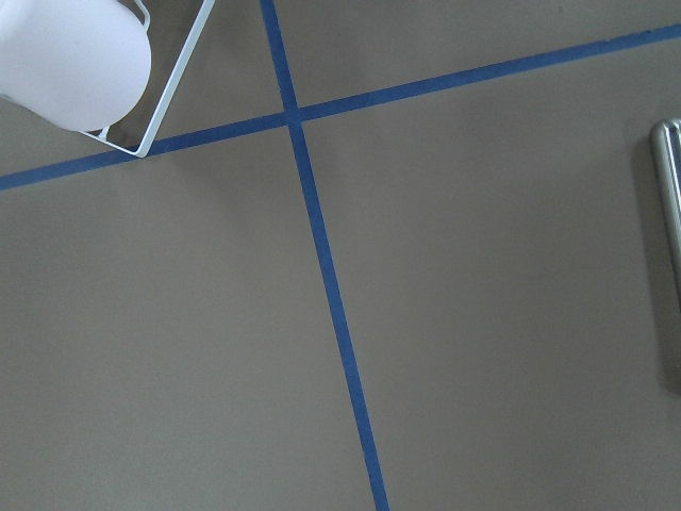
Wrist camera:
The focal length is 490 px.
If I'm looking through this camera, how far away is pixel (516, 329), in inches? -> 14.5 inches
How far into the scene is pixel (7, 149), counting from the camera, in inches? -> 14.0 inches
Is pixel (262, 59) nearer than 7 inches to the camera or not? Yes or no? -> no
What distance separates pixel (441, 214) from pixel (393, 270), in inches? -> 2.1 inches
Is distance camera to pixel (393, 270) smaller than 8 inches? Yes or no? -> no
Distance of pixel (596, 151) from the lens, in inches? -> 14.2 inches
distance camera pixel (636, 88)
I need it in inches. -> 14.2 inches
